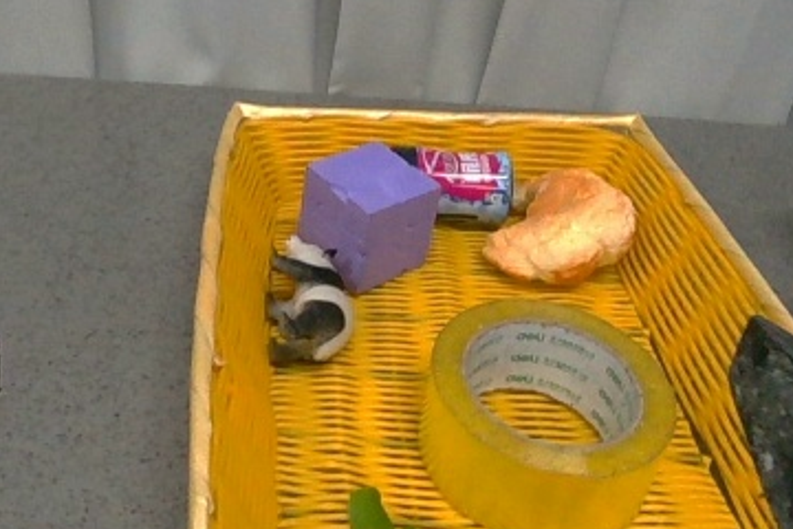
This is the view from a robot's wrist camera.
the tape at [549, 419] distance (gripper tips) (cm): 39
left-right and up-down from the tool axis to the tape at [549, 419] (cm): right 13, down 27
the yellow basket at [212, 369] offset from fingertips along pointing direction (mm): 215
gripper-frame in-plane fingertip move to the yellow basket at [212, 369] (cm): left 4, down 20
